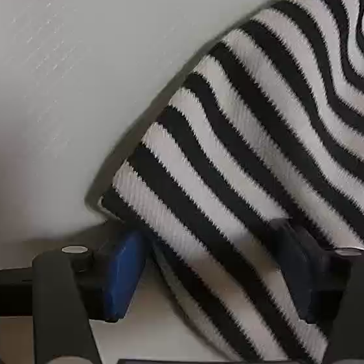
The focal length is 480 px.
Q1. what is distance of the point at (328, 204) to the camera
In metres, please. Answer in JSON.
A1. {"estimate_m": 0.162}

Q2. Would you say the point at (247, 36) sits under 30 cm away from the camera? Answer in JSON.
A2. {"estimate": true}

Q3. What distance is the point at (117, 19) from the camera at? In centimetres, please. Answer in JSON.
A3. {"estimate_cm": 15.0}

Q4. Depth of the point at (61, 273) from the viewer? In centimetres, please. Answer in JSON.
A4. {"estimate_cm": 9.7}

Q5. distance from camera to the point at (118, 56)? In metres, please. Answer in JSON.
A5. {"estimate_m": 0.152}

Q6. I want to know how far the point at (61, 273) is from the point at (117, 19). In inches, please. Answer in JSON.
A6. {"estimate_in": 3.5}

